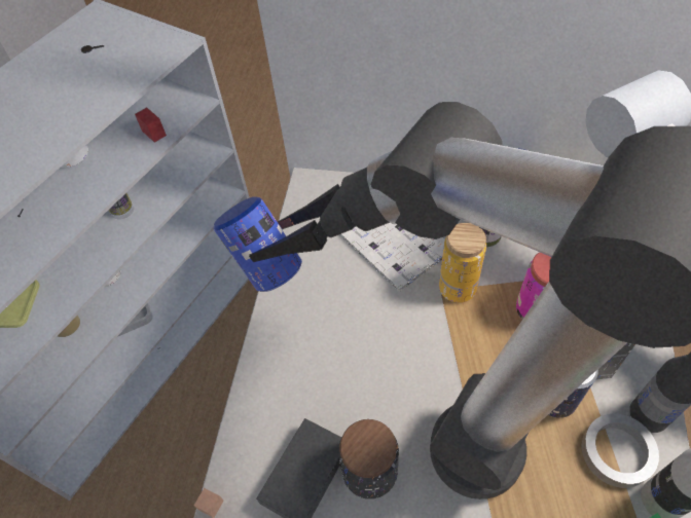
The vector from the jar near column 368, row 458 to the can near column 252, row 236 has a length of 0.331 metres.
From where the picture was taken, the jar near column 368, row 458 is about 0.813 metres away.
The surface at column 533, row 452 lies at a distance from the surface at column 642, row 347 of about 0.271 metres.
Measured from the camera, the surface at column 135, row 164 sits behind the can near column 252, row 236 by 0.555 metres.
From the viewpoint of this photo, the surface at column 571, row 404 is 0.896 metres away.
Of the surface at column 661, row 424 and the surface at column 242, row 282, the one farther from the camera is the surface at column 242, row 282.
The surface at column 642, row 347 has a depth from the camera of 1.006 metres.
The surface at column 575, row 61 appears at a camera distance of 0.974 metres.
